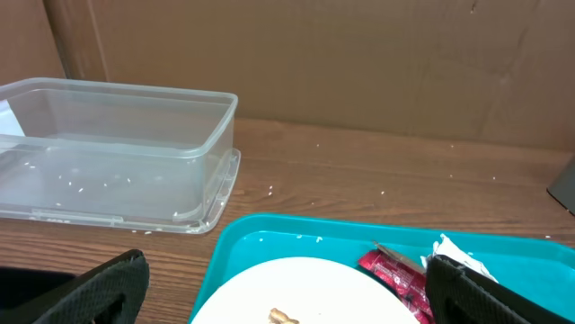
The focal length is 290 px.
What horizontal-and-vertical displacement aligns the gripper with the red wrapper located at column 404, row 279?
11.0 cm right, then 14.5 cm down
What horizontal-and-vertical displacement aligns the gripper with the white plate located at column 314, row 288?
2.4 cm right, then 14.4 cm down
Project the fingertip-to-red wrapper located at column 404, row 279 vector onto the approach axis: how long is it?
12.6 cm
How far to go forward till I'm level with the teal tray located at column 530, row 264?
16.9 cm
how far sideways is the teal tray from the tool tip
27.0 cm right
How far ahead, along the approach direction, is the white plate from the gripper fingers?
11.4 cm
